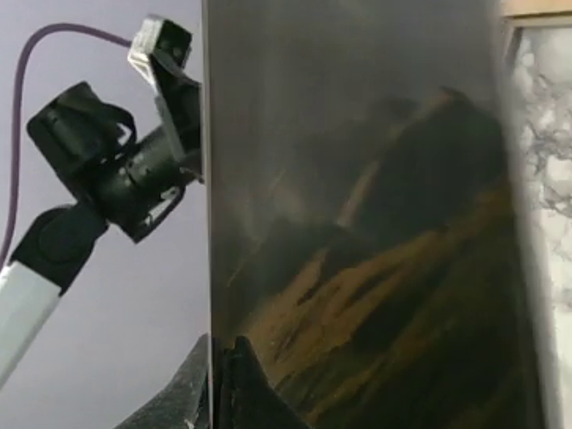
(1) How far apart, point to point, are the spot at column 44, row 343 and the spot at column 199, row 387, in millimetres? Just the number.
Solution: 801
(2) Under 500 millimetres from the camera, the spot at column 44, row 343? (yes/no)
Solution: no
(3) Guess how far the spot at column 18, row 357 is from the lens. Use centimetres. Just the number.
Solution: 53.3
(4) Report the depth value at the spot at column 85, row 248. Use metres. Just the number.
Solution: 0.534
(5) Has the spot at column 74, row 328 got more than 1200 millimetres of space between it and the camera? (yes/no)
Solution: no
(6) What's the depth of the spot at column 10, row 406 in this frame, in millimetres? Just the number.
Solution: 816
